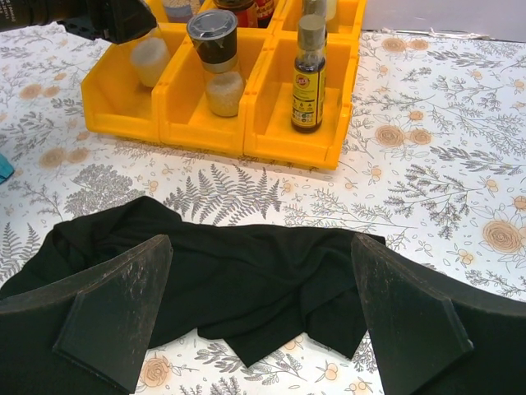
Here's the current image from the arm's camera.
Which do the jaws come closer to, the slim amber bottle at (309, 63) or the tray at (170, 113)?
the slim amber bottle
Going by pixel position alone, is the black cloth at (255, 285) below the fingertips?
yes
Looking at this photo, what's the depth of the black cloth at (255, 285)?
around 33.5 centimetres
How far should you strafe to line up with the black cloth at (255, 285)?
left by 0.7 centimetres
